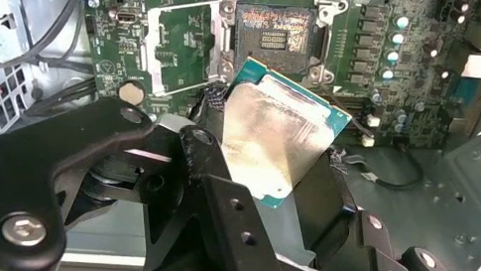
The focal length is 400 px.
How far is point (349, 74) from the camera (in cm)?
31.5
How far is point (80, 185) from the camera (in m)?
0.10
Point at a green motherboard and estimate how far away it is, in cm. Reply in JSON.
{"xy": [363, 14], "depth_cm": 28.6}
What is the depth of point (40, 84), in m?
0.34
